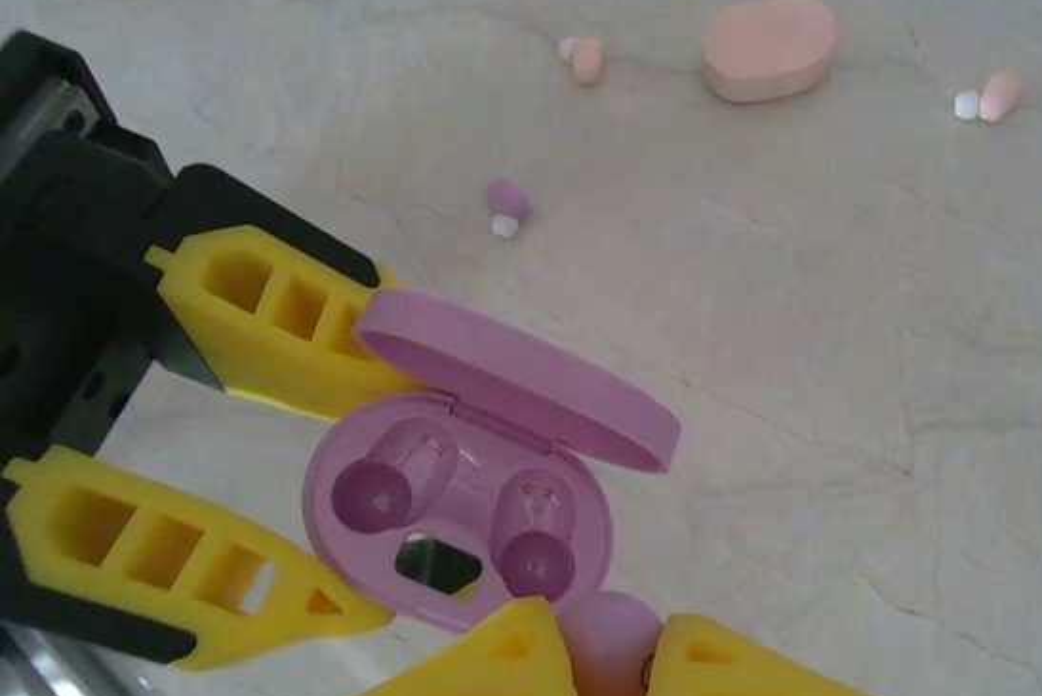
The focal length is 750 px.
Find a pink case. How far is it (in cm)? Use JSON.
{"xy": [467, 462], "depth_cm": 14.3}
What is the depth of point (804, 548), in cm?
30.0
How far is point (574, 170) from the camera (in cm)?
35.6
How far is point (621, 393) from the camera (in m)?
0.122
